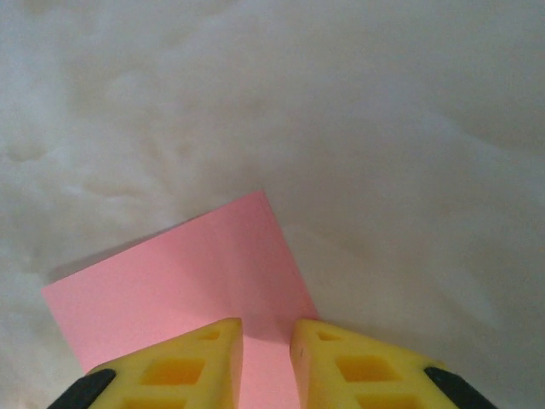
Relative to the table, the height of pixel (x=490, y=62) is 0 inches.
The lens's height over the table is 3 inches.
